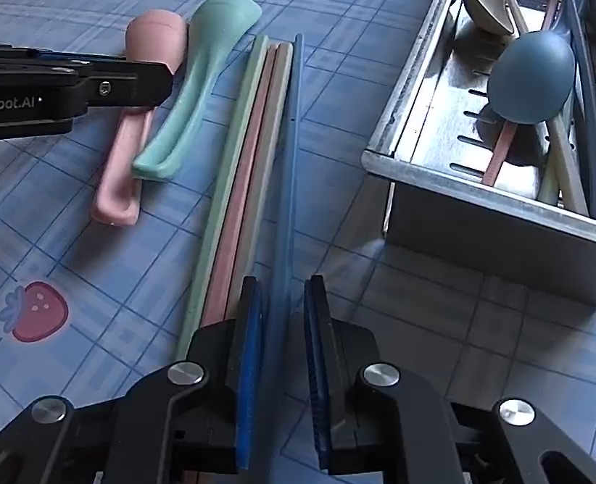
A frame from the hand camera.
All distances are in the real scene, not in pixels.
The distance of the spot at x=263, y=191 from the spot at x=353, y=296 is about 49 mm.
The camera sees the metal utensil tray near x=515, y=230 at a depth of 112 mm.
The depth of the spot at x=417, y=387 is 80 mm.
